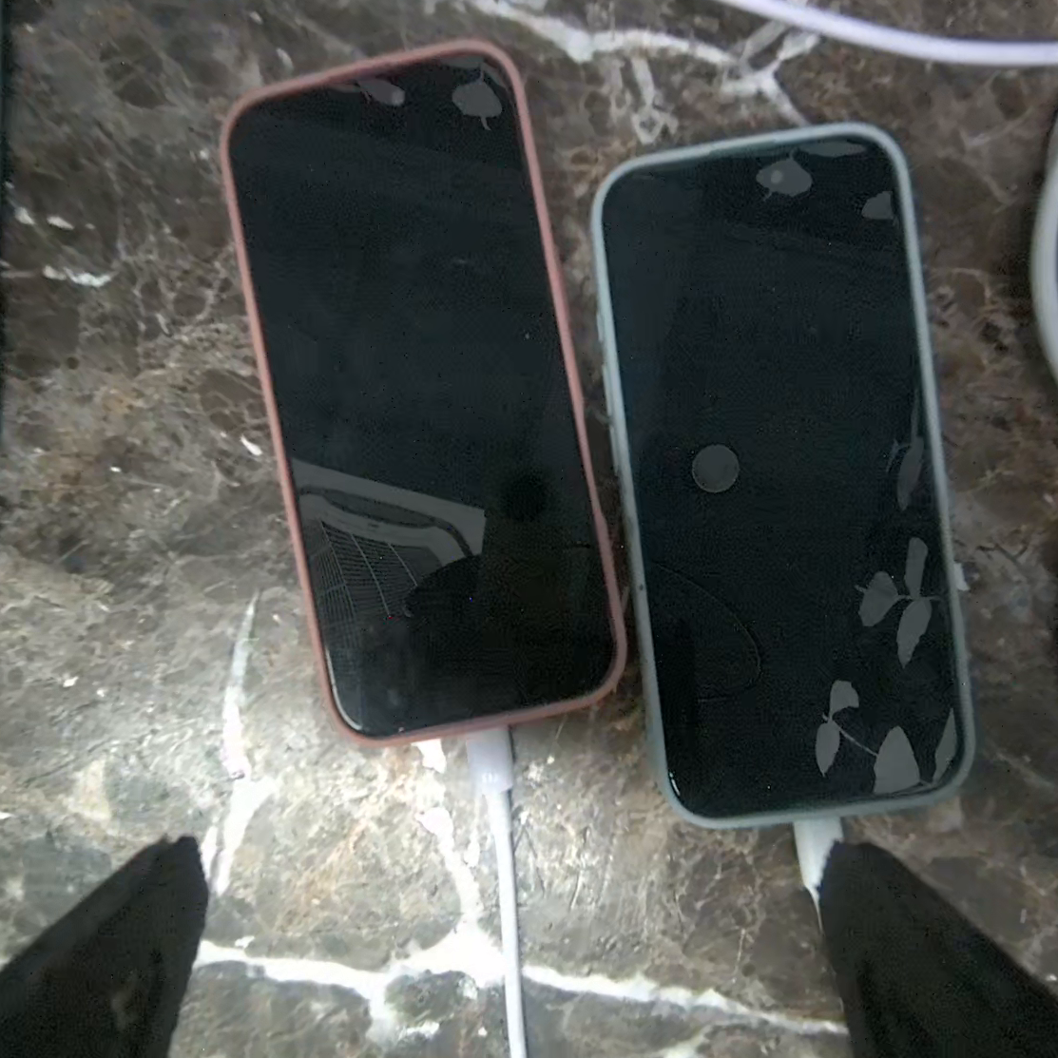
grip width for the pink phone	74 mm
